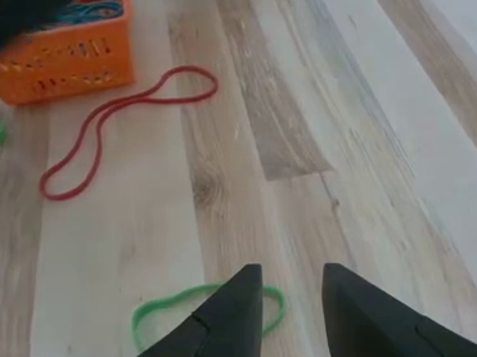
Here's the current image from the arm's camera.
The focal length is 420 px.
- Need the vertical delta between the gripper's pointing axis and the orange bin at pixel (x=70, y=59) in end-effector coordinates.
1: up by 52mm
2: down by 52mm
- 1
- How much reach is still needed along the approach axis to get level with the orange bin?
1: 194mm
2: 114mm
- 1
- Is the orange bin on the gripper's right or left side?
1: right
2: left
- 2
